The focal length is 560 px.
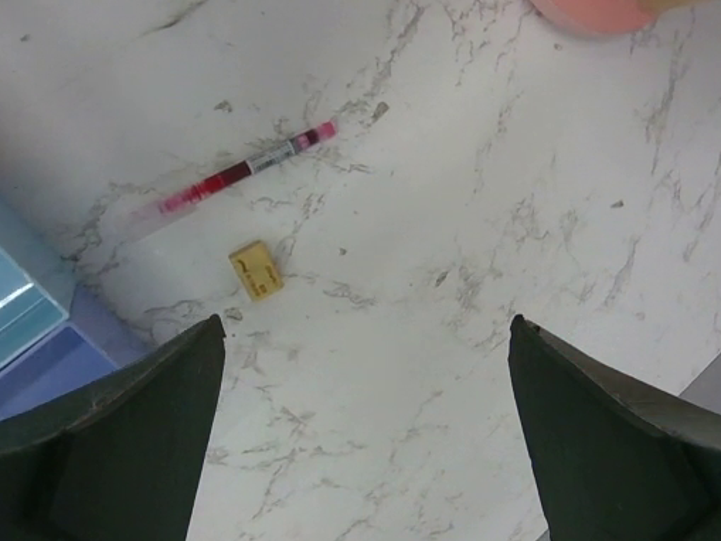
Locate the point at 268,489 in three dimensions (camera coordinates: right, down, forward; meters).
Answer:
(-0.065, 0.154, 0.393)

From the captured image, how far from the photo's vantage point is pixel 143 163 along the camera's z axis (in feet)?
1.04

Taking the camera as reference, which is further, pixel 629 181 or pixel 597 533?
pixel 629 181

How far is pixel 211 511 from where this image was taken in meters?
0.38

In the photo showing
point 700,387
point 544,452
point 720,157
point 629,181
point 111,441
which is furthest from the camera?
point 700,387

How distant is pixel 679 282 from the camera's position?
508mm

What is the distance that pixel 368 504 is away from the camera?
1.407ft

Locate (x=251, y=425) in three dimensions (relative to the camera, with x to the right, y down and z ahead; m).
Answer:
(-0.073, 0.104, 0.377)

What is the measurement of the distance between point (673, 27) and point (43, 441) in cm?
52.2

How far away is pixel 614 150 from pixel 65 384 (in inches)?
16.90

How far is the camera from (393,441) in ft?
1.39

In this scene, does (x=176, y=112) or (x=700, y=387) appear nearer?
(x=176, y=112)

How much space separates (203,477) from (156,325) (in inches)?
4.41

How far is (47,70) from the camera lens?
289 millimetres

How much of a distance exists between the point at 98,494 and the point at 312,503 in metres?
0.35

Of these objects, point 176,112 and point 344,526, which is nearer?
point 176,112

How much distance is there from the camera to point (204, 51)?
1.032ft

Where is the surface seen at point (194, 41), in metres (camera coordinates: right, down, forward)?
(-0.094, -0.130, 0.311)

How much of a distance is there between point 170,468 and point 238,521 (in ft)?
1.03

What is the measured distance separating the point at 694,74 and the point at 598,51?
111 millimetres

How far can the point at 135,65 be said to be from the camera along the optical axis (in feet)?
0.99

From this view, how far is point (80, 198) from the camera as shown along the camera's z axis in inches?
12.13

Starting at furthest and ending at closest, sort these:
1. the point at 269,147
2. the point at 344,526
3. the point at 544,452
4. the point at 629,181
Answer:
1. the point at 629,181
2. the point at 344,526
3. the point at 269,147
4. the point at 544,452
